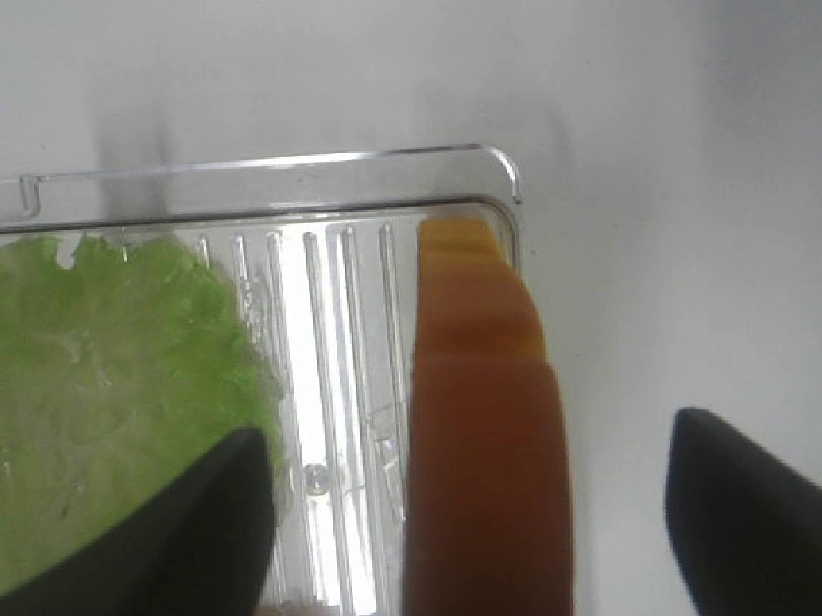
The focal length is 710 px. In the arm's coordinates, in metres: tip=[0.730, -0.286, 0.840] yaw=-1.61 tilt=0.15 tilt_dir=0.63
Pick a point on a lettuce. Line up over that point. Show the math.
Lettuce: at (115, 396)
Spot straight below the gripper: (480, 309)
Offset right in the picture ≈ -0.097 m
Offset up in the picture ≈ -0.019 m
Picture right, in the arm's axes = (cos(yaw), sin(yaw)) = (cos(-1.61), sin(-1.61)) = (-0.039, -0.999)
Picture up, in the arm's axes = (-sin(yaw), cos(yaw)) = (0.999, -0.039)
Move = offset right · picture right + offset up · picture up = -0.097 · (-0.039, -0.999) + (-0.019) · (0.999, -0.039) = (-0.015, 0.098) m
New position = tip + move = (0.730, -0.286) + (-0.015, 0.098) = (0.715, -0.188) m
Length of the move = √((-0.015)² + 0.098²) = 0.099 m
Lined up already (within 0.02 m)? 0.099 ≥ 0.02, so no
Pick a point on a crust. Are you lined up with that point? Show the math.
Crust: at (479, 468)
Spot straight below the gripper: (480, 309)
Offset right in the picture ≈ 0.004 m
Offset up in the picture ≈ 0.019 m (measured in the arm's xy plane; from this camera angle, the point appears below the landing spot)
Picture right, in the arm's axes = (cos(yaw), sin(yaw)) = (cos(-1.61), sin(-1.61)) = (-0.039, -0.999)
Picture up, in the arm's axes = (-sin(yaw), cos(yaw)) = (0.999, -0.039)
Move = offset right · picture right + offset up · picture up = 0.004 · (-0.039, -0.999) + 0.019 · (0.999, -0.039) = (0.019, -0.005) m
New position = tip + move = (0.730, -0.286) + (0.019, -0.005) = (0.749, -0.291) m
Length of the move = √(0.019² + (-0.005)²) = 0.01965 m
Lined up (within 0.02 m)? 0.01965 < 0.02, so yes
